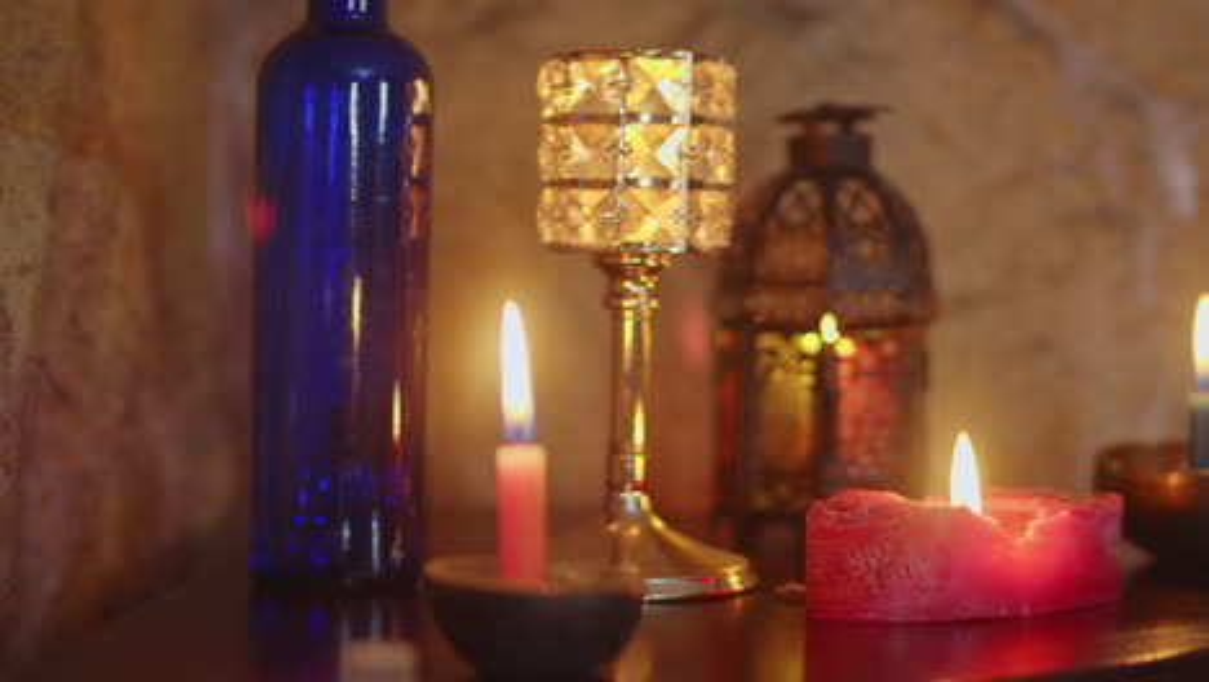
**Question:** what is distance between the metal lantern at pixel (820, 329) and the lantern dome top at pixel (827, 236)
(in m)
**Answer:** ~0.05 meters.

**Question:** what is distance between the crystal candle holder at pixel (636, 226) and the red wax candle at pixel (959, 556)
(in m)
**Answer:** ~0.19 meters.

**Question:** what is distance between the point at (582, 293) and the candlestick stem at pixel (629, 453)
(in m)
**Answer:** ~0.26 meters.

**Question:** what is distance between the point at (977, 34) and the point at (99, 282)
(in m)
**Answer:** ~0.58 meters.

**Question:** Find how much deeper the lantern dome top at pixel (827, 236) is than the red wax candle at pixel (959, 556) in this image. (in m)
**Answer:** ~0.21 meters.

